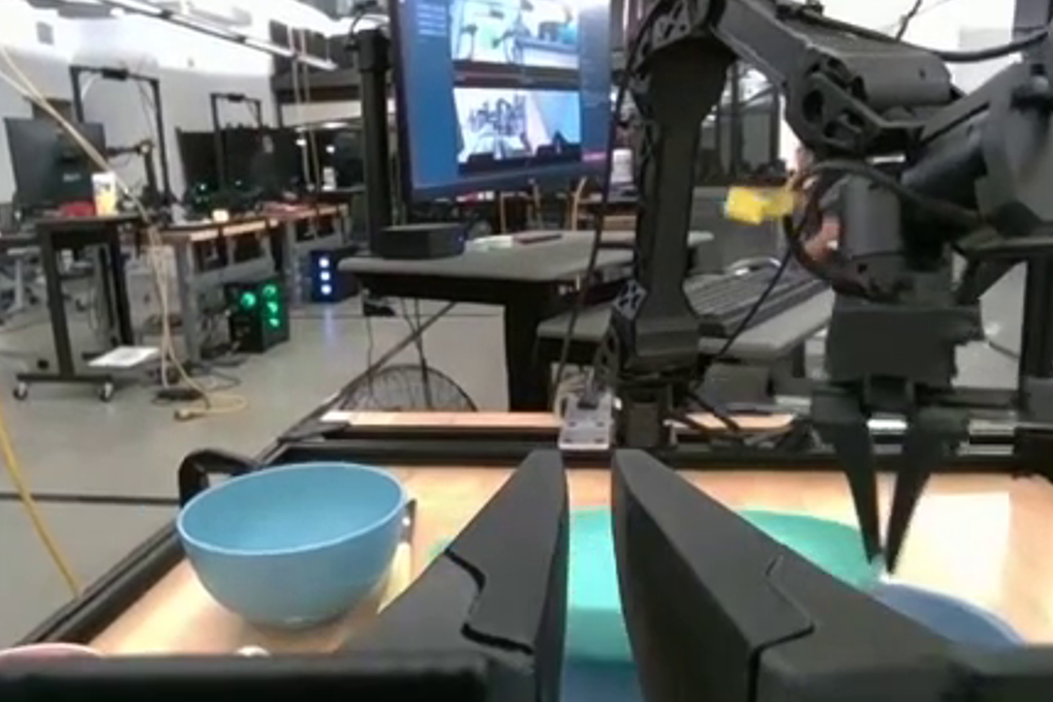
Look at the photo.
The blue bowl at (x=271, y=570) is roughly 5 inches across.
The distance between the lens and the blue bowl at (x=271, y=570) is 19 inches.
